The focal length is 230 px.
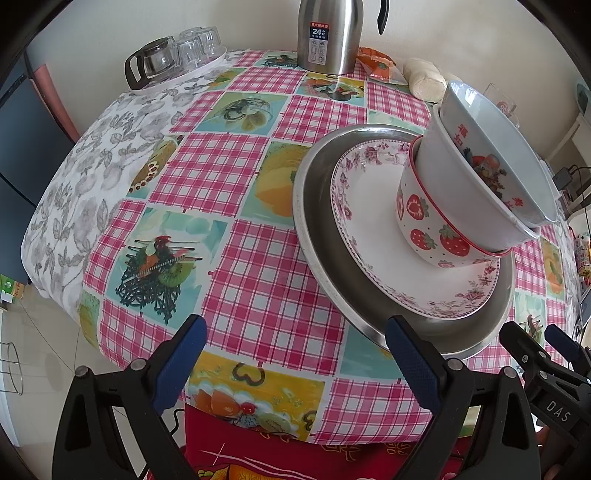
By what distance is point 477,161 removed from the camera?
8.0 centimetres

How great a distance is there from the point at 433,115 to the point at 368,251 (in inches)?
4.35

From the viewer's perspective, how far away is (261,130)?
0.891ft

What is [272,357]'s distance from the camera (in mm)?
172

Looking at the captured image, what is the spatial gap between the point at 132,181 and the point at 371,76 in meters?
0.458

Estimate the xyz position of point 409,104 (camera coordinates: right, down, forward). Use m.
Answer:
(0.214, -0.279, 0.316)

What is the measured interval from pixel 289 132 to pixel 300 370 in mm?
276

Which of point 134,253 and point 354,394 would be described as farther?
point 134,253

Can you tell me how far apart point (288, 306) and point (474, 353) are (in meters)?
0.159

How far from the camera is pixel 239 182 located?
0.782ft

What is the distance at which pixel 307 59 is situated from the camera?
332 millimetres

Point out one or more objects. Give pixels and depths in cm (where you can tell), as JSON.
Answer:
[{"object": "floral plate", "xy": [373, 236], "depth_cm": 17.5}, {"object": "thermos", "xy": [329, 37]}]

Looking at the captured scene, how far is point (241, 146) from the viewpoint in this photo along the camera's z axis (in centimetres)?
25.9

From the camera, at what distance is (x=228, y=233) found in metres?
0.215

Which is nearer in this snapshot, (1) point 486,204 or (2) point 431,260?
(1) point 486,204

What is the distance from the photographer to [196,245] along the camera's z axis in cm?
20.9

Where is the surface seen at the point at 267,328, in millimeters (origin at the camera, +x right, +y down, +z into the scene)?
(-23, 62, 181)
